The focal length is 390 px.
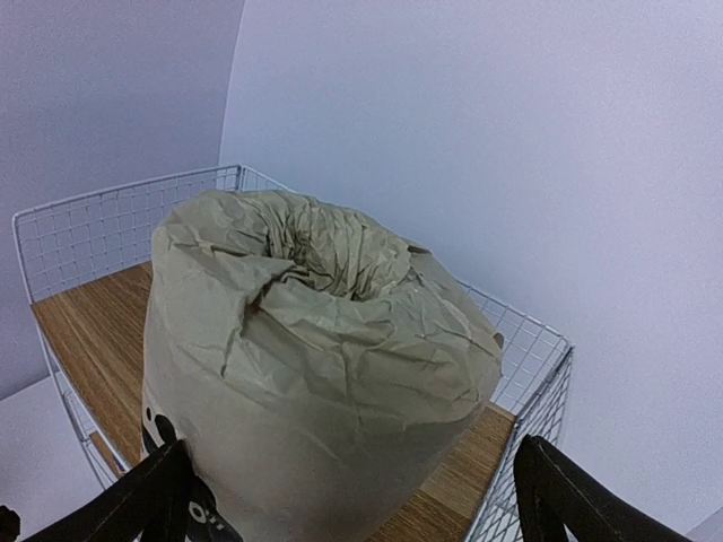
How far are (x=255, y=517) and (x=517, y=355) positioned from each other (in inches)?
20.23

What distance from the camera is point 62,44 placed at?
1.219 feet

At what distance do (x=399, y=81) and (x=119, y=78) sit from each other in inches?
17.03

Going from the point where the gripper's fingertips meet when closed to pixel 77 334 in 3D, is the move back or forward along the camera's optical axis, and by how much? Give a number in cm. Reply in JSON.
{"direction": "forward", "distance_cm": 10.9}

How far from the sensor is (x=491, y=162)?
0.463m

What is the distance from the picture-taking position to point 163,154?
629 mm

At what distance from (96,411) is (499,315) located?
488 millimetres

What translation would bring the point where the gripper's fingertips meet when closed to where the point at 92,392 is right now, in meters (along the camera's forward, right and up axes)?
(0.081, -0.144, -0.015)

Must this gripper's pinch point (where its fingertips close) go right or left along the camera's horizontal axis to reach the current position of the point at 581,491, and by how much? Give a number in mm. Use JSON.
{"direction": "right", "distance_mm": 48}

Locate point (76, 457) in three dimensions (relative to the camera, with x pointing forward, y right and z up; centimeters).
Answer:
(46.6, -44.7, -30.0)

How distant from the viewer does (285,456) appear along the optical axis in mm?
74

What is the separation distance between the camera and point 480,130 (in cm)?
45.7

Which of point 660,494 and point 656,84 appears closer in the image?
point 656,84

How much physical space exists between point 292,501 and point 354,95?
559mm

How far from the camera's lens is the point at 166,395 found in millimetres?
86

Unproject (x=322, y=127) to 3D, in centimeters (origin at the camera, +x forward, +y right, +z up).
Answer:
(58.6, -4.9, 23.0)

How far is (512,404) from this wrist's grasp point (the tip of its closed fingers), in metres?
0.539

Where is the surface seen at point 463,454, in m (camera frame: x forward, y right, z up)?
(0.206, 0.065, -0.108)

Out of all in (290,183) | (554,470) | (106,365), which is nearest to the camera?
(554,470)

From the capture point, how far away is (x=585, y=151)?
39.2cm

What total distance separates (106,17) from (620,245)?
0.770m

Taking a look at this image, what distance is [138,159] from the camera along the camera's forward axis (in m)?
0.589

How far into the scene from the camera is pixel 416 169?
0.524 m

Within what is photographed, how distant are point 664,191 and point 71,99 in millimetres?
802

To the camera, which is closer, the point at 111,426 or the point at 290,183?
the point at 111,426

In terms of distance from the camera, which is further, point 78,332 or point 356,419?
point 78,332

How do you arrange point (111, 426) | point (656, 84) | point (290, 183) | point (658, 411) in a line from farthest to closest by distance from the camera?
point (290, 183)
point (658, 411)
point (656, 84)
point (111, 426)
